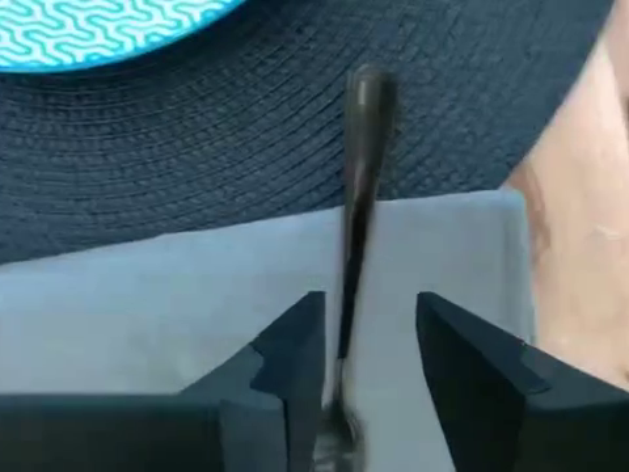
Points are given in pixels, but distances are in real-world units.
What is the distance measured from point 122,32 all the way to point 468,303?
0.136m

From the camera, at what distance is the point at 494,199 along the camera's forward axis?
0.455 ft

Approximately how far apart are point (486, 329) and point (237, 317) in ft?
0.285

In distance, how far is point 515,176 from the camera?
142 mm

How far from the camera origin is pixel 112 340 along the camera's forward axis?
0.143 metres

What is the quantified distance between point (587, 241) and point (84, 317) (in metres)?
0.173

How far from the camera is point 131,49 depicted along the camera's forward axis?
4.97 inches

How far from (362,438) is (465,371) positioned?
0.084 m

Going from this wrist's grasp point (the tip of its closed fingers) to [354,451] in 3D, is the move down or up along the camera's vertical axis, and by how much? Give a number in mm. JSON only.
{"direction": "down", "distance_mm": 54}

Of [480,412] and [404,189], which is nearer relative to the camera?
[480,412]

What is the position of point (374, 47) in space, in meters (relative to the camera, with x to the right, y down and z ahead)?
(0.020, -0.061, 0.138)

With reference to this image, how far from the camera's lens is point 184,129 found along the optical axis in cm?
14.3

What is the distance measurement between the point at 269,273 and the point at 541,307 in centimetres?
9.6

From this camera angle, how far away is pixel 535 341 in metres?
0.141

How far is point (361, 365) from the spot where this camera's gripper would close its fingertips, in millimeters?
42

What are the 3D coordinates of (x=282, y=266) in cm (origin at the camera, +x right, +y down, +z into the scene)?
(-1.0, 1.0, 14.2)

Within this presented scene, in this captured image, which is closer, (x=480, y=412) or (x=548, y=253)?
(x=480, y=412)

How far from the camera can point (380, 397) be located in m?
0.144

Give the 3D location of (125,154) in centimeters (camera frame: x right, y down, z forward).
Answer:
(-6.2, -2.7, 14.4)

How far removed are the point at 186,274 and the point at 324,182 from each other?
0.179 feet

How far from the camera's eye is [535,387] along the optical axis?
0.192ft

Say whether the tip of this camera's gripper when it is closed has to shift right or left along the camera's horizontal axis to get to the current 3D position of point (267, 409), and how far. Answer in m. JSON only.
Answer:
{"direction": "left", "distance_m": 0.022}

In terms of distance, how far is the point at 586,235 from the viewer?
143 millimetres

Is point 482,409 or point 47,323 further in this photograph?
point 47,323

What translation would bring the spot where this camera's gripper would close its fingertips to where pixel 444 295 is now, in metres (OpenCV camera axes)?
(0.028, 0.000, 0.032)
